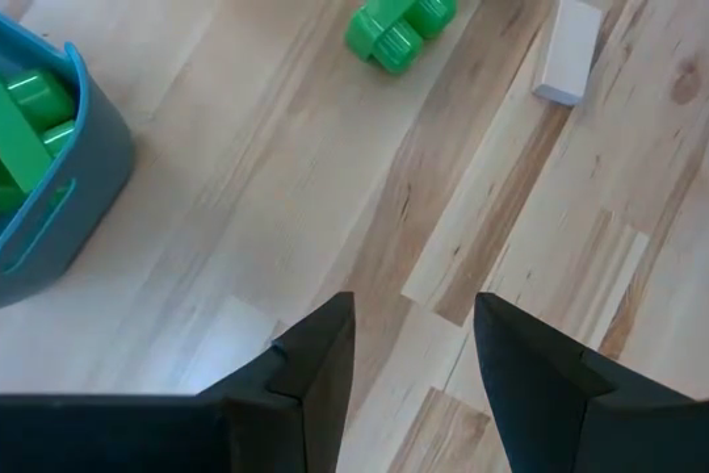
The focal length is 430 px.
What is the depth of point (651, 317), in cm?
28.1
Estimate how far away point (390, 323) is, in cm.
25.8
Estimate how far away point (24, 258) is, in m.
0.18
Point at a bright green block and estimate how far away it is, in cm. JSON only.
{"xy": [393, 24], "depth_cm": 23.7}
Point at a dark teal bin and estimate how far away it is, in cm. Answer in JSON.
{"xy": [19, 248], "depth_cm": 17.3}
